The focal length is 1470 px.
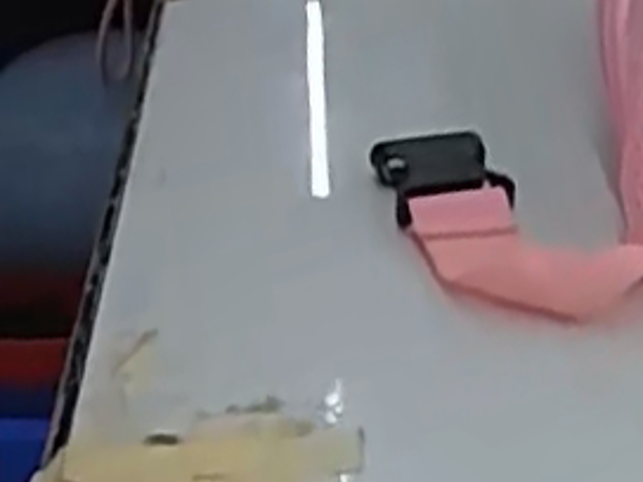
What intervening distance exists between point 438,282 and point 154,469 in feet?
0.35

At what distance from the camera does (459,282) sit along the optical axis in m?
0.42

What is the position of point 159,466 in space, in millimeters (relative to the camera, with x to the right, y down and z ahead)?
(-41, 57, 373)

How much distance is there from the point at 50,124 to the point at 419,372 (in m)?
0.49

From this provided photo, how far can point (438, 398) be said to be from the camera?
42.8cm

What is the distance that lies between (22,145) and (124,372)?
0.51 m

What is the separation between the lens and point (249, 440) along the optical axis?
0.38 meters

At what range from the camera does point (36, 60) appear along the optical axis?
90.6 centimetres

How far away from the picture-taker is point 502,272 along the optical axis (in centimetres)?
42.0

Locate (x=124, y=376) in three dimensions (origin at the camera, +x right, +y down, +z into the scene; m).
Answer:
(-0.054, 0.037, 0.404)

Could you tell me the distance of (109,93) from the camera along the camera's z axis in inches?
32.84

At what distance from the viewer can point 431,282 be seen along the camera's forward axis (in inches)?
17.58

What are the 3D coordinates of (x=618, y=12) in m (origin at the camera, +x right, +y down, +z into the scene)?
(0.097, -0.075, 0.485)

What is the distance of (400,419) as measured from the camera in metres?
0.43

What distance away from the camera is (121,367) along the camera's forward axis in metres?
0.41
